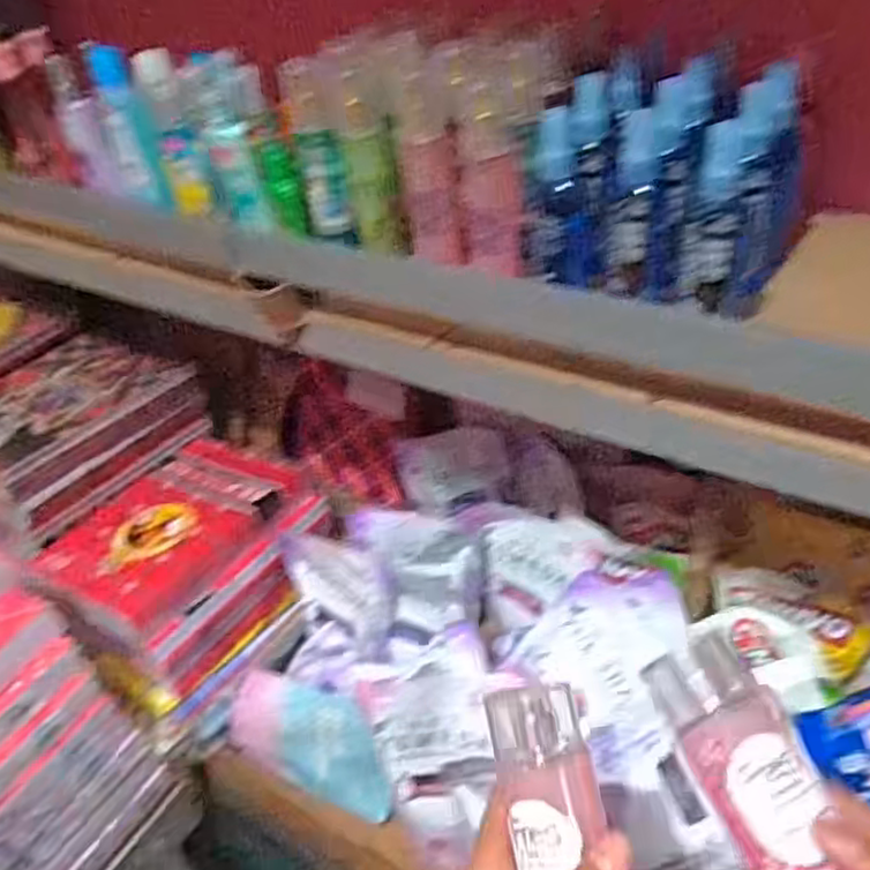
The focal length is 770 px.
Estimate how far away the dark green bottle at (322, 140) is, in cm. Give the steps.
Edges: (295, 58), (338, 242)
Actual size ≈ 15.5 cm
Apparent size = sqrt((338 - 295)^2 + (242 - 58)^2) = 189 px
Distance = focal length * actual size / apparent size = 770 * 15.5 / 189 = 63.1 cm
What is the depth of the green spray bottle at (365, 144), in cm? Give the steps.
Edges: (349, 63), (387, 254)
Actual size ≈ 15.4 cm
Apparent size = sqrt((387 - 349)^2 + (254 - 63)^2) = 195 px
Distance = focal length * actual size / apparent size = 770 * 15.4 / 195 = 60.8 cm
